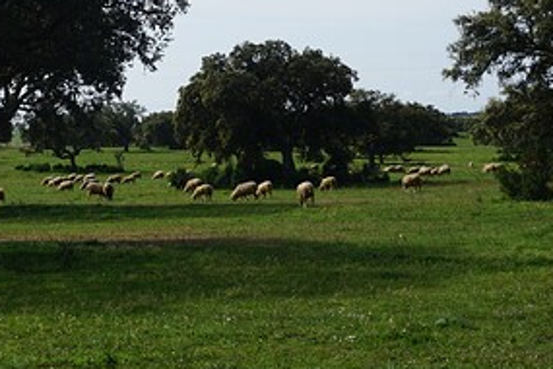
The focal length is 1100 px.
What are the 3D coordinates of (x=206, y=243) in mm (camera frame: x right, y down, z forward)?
(-1789, 1501, 28212)

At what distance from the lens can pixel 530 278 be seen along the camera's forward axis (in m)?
19.9

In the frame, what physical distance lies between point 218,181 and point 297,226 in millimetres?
30324

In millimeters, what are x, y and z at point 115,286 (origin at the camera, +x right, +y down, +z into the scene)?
(-2934, 1857, 20063)

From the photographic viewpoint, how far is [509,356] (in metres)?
13.1

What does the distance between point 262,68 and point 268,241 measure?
38773 millimetres

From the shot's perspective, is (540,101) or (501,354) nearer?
(501,354)

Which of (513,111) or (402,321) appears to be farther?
(513,111)

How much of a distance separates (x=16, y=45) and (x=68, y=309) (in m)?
9.81

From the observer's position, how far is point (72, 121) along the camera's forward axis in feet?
101

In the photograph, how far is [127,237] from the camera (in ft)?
101

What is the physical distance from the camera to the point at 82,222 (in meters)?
38.1

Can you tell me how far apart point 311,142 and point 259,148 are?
3.56 metres

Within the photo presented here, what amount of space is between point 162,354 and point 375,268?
29.7 ft

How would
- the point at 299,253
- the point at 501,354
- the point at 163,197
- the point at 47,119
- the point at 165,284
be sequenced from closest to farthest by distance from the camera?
the point at 501,354 → the point at 165,284 → the point at 299,253 → the point at 47,119 → the point at 163,197

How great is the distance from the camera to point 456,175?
67.2 meters

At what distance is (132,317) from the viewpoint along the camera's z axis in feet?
53.4

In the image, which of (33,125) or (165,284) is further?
(33,125)

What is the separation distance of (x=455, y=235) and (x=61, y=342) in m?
16.2

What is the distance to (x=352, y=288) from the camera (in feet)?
62.6

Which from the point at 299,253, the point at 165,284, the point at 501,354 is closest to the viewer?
the point at 501,354

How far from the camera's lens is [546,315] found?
624 inches

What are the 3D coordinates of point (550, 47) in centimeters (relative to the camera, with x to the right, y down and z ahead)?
(1071, -543, 4476)
